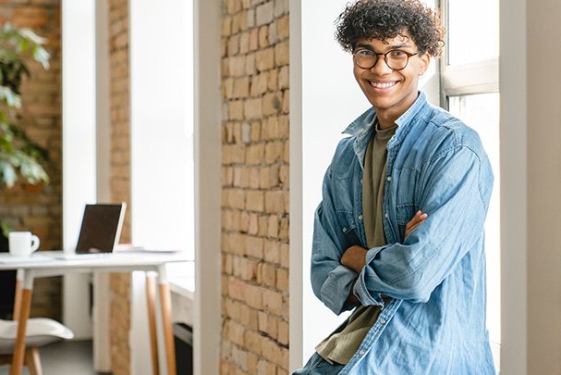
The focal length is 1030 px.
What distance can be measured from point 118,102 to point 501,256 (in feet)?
14.3

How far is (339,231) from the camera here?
2.53 m

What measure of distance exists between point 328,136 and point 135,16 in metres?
2.81

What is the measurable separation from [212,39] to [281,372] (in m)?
1.37

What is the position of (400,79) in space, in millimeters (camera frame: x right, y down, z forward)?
(277, -250, 2379)

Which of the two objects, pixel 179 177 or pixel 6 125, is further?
pixel 6 125

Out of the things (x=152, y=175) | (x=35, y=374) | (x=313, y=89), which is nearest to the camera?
(x=313, y=89)

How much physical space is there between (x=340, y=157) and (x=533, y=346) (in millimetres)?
767

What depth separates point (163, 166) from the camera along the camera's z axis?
5.70m

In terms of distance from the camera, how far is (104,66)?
252 inches

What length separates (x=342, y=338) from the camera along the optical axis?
2371 millimetres

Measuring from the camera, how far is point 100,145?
255 inches

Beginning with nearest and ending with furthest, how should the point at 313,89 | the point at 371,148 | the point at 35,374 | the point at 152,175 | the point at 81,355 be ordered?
the point at 371,148 → the point at 313,89 → the point at 35,374 → the point at 152,175 → the point at 81,355

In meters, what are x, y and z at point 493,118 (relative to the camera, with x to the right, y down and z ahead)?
(0.61, -0.20, 2.94)

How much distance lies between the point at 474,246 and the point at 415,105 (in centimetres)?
35

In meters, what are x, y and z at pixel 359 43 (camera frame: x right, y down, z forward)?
(0.18, -0.34, 2.41)

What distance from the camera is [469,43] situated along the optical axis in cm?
308

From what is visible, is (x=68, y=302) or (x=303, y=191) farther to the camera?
(x=68, y=302)

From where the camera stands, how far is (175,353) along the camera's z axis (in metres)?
5.24

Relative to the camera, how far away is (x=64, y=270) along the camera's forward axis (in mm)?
4544

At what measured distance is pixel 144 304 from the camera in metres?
5.65

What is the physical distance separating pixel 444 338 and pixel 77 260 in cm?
264

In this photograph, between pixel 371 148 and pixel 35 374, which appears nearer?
pixel 371 148
